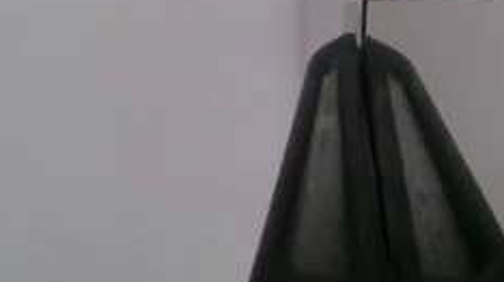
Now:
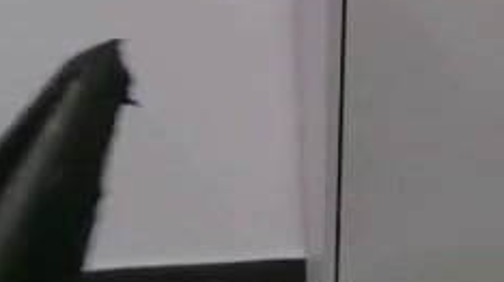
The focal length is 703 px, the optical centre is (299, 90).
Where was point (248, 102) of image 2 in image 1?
[250, 177]
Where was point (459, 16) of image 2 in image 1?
[477, 155]
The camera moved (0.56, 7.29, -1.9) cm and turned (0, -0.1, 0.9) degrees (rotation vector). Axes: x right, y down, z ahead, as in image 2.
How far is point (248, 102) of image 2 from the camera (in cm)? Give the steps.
Match in image 1: (250, 177)
Lens distortion: small
Corrected for the turn = (250, 177) rotated by (0, 0.1, -0.9) degrees = (253, 178)
Disparity in y = 178 - 102 = 76 px
Pixels from centre = 178 - 90 = 88 px
Depth = (focal length × move down - pixels from centre × move ahead) / disparity = (703 × 7.29 - 88 × (-1.9)) / 76 = (5124.87 - (-167.2)) / 76 = 5292.07 / 76 = 69.6 cm
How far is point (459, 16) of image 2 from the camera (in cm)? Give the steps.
Match in image 1: (477, 155)
Lens distortion: small
Corrected for the turn = (477, 155) rotated by (0, 0.1, -0.9) degrees = (479, 152)
Disparity in y = 152 - 16 = 136 px
Pixels from centre = 152 - 90 = 62 px
Depth = (focal length × move down - pixels from centre × move ahead) / disparity = (703 × 7.29 - 62 × (-1.9)) / 136 = (5124.87 - (-117.8)) / 136 = 5242.67 / 136 = 38.5 cm
